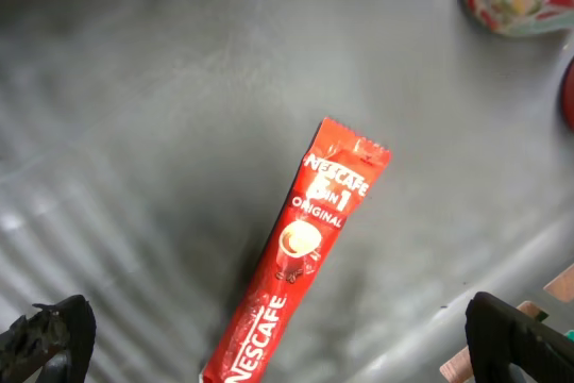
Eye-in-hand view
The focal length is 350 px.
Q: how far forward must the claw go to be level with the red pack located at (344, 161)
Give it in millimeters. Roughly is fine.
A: roughly 75 mm
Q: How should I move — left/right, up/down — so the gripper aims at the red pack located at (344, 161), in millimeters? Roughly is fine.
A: right by 27 mm; up by 16 mm
